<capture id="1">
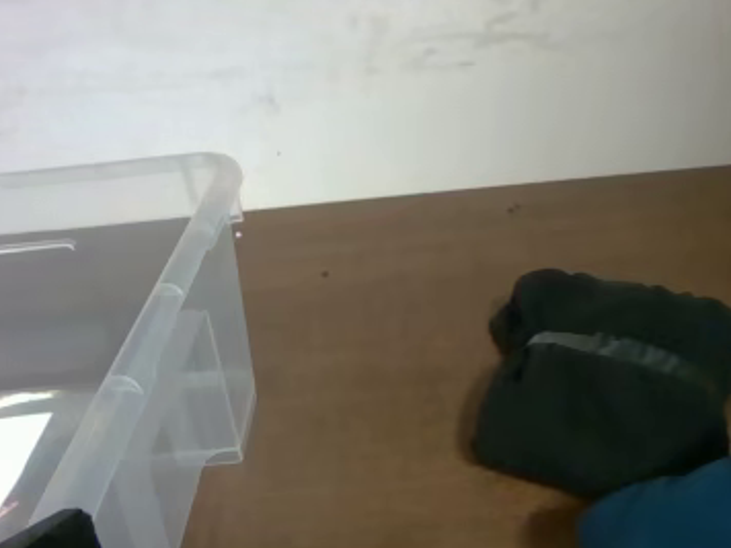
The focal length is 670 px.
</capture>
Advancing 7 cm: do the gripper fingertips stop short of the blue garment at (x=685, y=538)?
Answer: yes
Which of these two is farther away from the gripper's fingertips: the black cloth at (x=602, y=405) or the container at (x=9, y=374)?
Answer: the container
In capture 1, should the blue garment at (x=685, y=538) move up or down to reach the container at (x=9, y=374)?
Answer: up
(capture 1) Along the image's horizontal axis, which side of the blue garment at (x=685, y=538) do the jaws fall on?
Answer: left
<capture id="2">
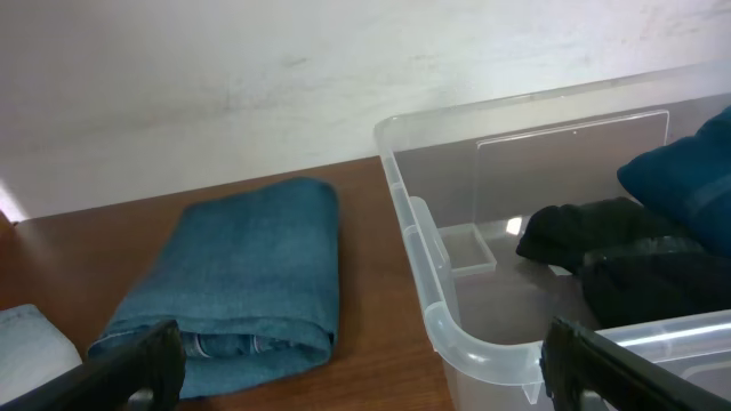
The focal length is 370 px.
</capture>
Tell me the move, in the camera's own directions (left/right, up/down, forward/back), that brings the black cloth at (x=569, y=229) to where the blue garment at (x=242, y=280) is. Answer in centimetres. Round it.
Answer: 28 cm to the left / 4 cm down / 0 cm forward
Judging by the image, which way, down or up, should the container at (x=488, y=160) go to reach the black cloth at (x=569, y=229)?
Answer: down
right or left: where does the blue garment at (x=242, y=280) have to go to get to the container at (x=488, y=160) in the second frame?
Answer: right
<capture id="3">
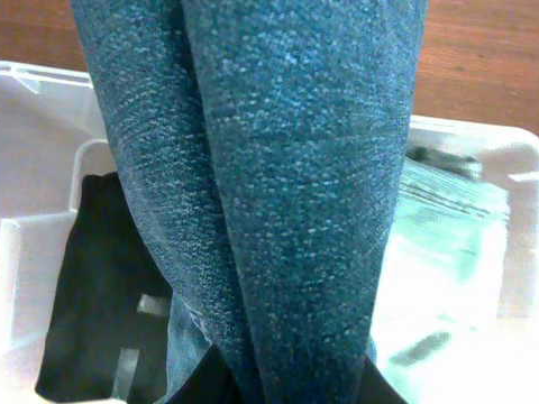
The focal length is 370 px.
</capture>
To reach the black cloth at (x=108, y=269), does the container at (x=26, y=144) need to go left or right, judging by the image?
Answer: right
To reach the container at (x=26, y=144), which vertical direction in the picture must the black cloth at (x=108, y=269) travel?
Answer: up
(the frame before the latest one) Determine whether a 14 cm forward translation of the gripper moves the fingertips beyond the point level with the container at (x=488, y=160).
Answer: no
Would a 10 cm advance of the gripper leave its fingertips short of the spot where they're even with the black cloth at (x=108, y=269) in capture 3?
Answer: yes
